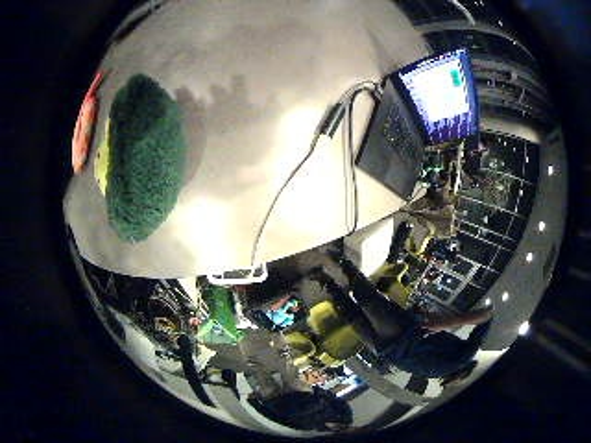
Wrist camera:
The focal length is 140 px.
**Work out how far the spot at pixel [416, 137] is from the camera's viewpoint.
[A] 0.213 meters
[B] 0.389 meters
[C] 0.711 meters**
B

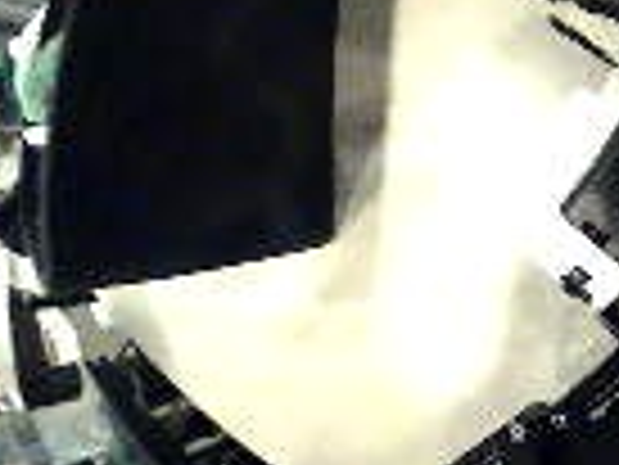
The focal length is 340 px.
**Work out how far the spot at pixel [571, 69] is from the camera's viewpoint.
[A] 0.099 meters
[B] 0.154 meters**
A

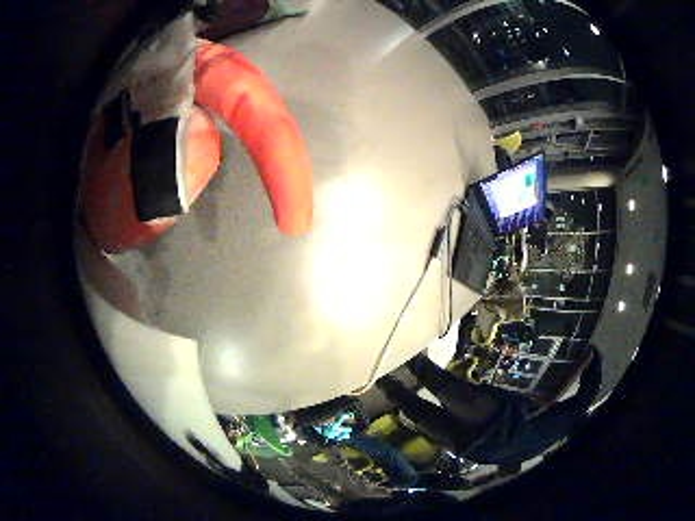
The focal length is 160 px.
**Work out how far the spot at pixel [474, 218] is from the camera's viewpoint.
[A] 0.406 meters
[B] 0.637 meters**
A

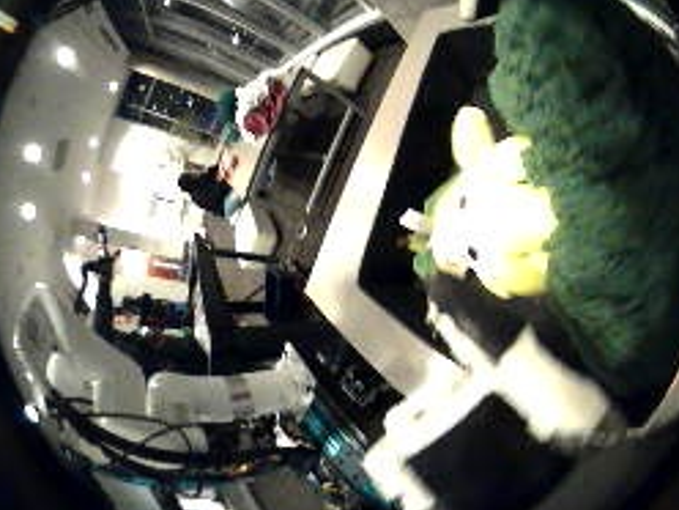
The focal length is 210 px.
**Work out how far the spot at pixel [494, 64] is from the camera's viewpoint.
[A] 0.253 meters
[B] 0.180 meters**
B

